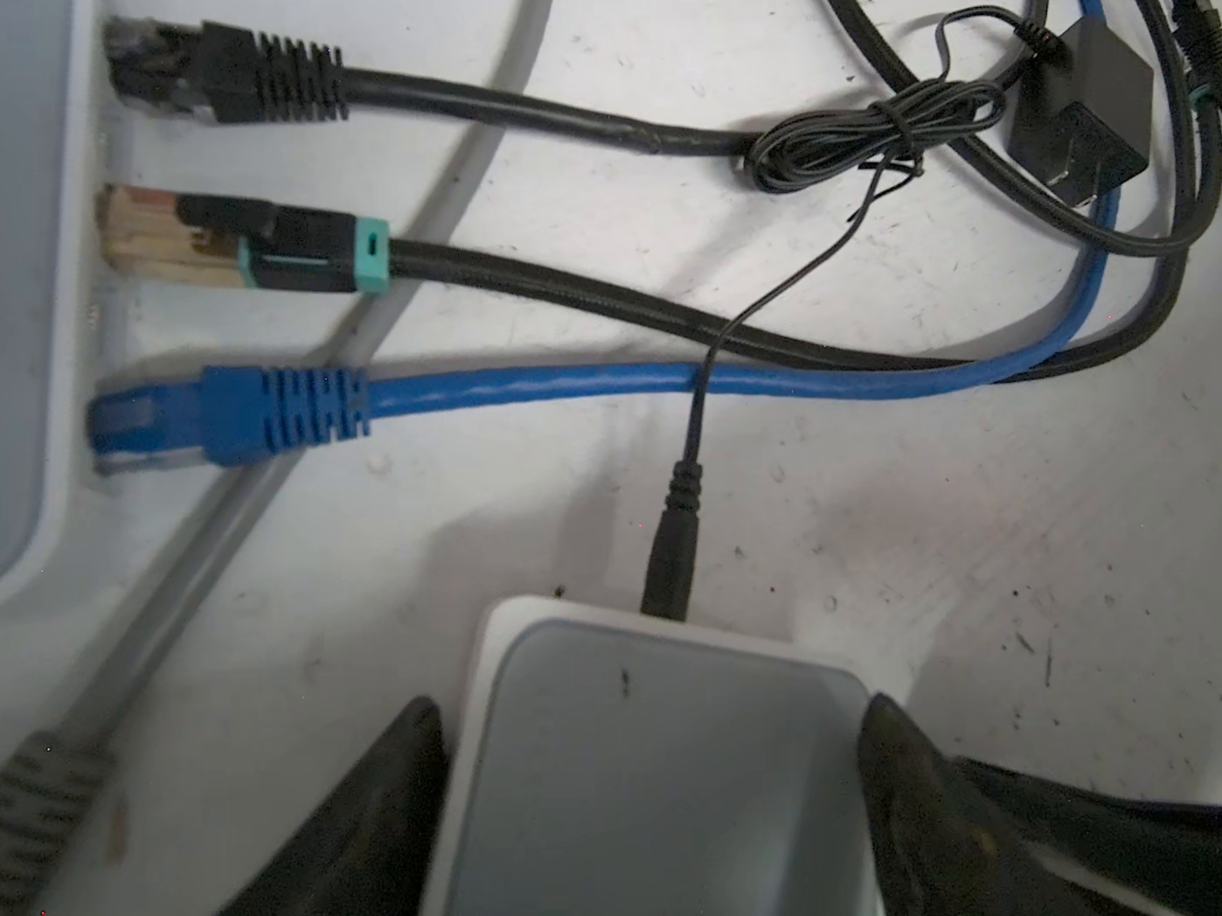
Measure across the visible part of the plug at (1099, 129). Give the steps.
Physical size ~ 5.5 cm
Edges: (1028, 61), (1143, 171)
Apparent size = sqrt((1143 - 1028)**2 + (171 - 61)**2) = 159 px
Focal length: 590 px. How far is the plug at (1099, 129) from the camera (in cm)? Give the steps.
Distance from the camera = focal length * physical size / apparent size = 590 * 5.5 / 159 = 20.4 cm
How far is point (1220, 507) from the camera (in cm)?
19.6
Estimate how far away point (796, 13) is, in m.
0.18
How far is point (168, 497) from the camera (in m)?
0.09
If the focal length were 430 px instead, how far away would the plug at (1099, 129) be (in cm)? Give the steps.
Distance from the camera = focal length * physical size / apparent size = 430 * 5.5 / 159 = 14.9 cm
